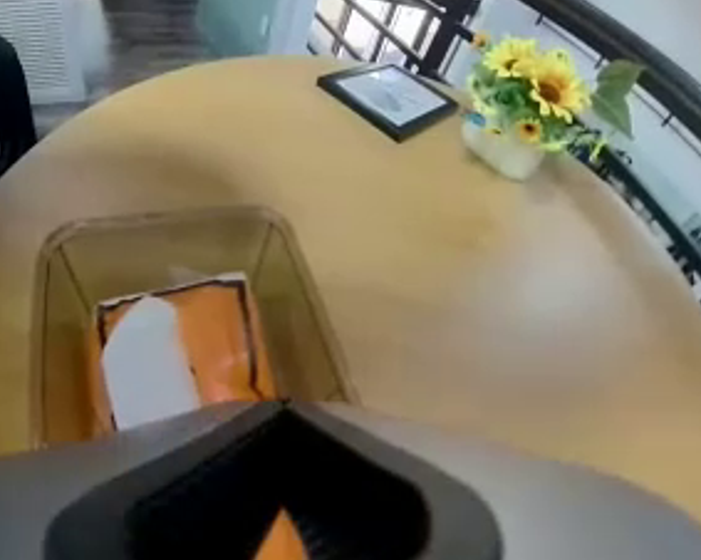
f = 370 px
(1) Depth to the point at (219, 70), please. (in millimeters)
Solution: Roughly 435 millimeters from the viewpoint.
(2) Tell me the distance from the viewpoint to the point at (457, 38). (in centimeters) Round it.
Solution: Its depth is about 103 centimeters.
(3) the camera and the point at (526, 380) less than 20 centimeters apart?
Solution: no
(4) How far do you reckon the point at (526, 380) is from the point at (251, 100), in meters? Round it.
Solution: I get 0.43 meters.
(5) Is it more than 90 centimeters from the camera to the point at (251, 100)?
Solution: no
